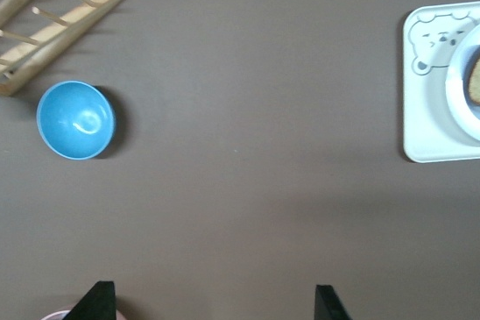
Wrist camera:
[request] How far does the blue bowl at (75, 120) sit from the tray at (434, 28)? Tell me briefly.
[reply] Looks like 65.9 centimetres.
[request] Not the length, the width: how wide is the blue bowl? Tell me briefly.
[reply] About 13.3 centimetres.
